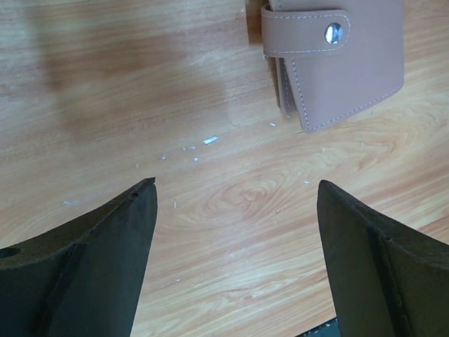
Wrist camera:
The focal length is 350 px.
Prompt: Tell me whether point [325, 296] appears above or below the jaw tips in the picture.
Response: below

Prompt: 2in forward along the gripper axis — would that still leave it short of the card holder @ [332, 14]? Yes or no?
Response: yes

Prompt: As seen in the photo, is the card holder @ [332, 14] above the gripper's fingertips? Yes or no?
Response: yes

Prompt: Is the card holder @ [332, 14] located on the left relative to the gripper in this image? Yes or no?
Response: no

